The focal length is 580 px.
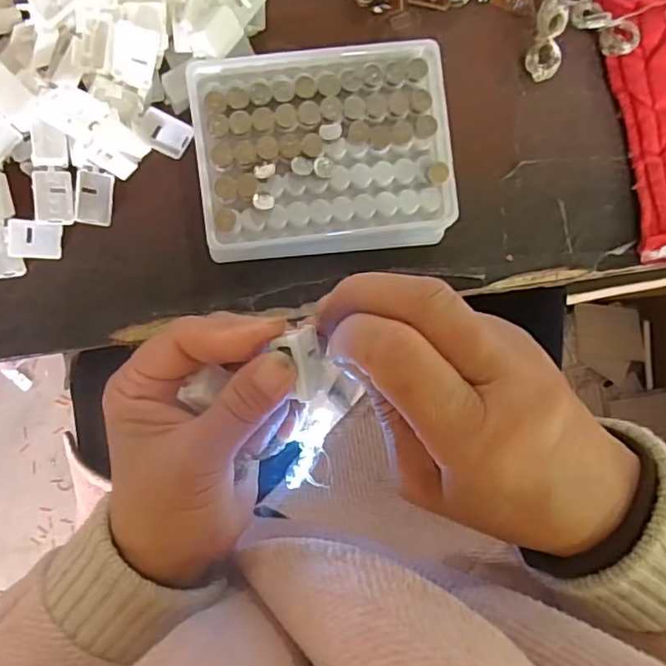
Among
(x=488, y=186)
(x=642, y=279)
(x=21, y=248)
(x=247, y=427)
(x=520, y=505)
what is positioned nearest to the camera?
(x=520, y=505)

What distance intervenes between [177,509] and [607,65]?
1.123 feet

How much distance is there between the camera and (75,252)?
0.31m

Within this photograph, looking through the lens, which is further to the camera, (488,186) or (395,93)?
(488,186)

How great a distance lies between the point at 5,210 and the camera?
29.0 centimetres

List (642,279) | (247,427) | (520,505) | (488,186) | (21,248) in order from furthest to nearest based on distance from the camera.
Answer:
(642,279)
(488,186)
(21,248)
(247,427)
(520,505)

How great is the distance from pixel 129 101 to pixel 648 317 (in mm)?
991

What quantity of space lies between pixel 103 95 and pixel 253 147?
7.9 cm

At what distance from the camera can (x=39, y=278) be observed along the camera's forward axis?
0.30m

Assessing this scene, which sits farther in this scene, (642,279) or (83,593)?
(642,279)

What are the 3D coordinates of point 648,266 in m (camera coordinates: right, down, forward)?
(0.183, -0.038, 0.369)

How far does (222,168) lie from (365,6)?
0.13 metres

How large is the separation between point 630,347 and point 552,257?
0.80 m

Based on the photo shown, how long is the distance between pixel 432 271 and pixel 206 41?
17.0 cm

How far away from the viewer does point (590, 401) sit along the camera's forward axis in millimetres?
1063

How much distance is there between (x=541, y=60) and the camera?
1.157 feet

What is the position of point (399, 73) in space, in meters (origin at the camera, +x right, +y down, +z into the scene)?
(0.032, -0.132, 0.309)

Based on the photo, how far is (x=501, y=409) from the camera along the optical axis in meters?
0.18

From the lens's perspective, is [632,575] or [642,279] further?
[642,279]

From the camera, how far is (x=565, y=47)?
357mm

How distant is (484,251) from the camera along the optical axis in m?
0.35

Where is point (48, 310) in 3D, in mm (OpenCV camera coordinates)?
(-157, -12, 306)

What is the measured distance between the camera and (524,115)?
1.174 feet
